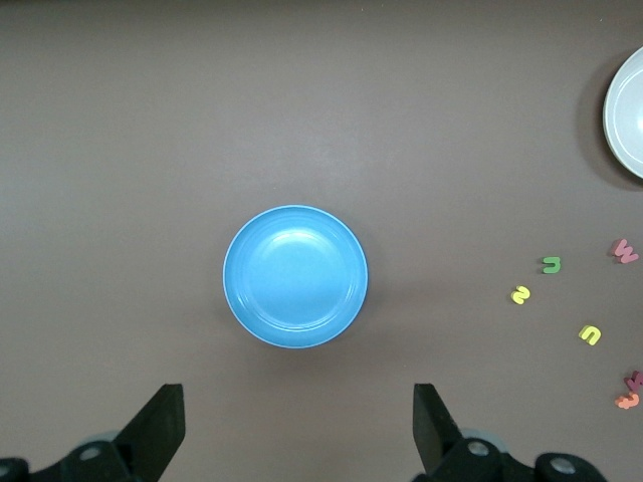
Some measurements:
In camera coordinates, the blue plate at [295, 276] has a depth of 21.6 inches.
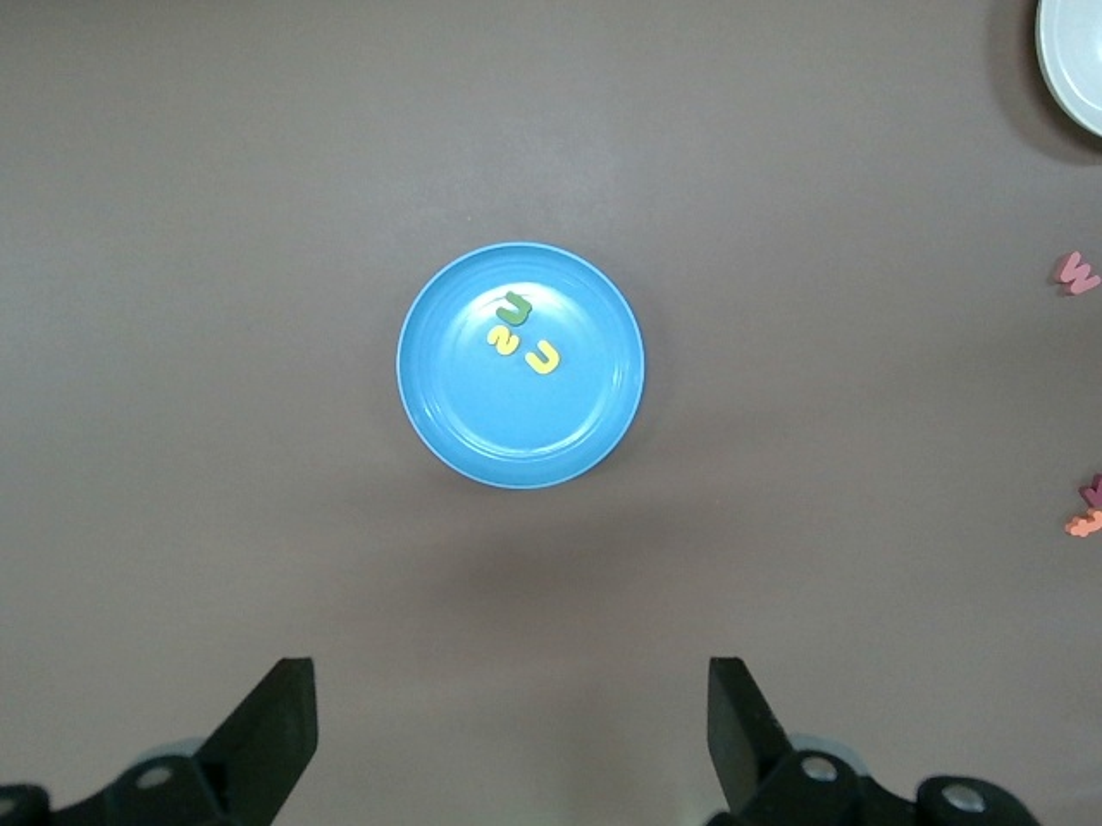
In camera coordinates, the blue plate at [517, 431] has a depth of 22.0 inches.
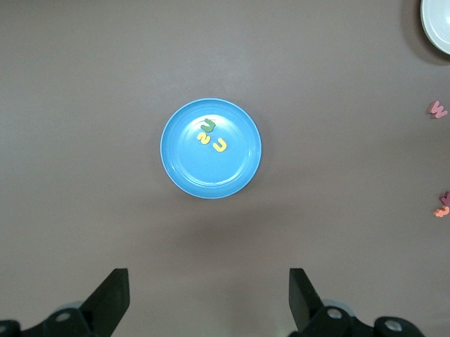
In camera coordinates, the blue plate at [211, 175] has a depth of 22.0 inches.
